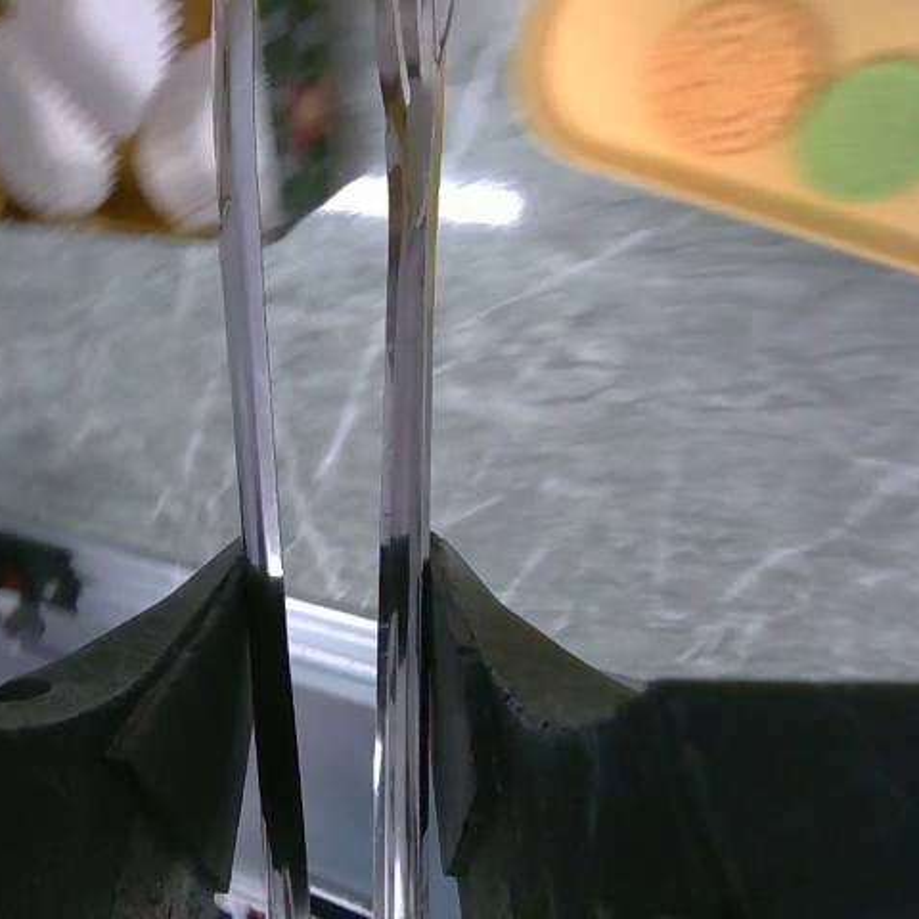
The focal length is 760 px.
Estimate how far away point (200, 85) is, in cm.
29.5
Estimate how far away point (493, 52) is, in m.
0.278
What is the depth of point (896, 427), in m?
0.302
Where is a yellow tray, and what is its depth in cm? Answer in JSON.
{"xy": [586, 48], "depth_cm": 26.3}
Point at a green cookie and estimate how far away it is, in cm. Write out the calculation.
Pixel: (879, 129)
Opposite edges: (847, 74), (910, 184)
Size in the image = sqrt((910 - 847)**2 + (184 - 74)**2) = 127 px
True size ~ 4.2 cm
Depth = focal length * true size / size in the image = 760 * 4.2 / 127 = 25.1 cm
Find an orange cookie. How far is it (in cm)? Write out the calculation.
Pixel: (730, 77)
Opposite edges: (646, 77), (816, 77)
Size in the image = 816 - 646 = 170 px
True size ~ 5.2 cm
Depth = focal length * true size / size in the image = 760 * 5.2 / 170 = 23.2 cm
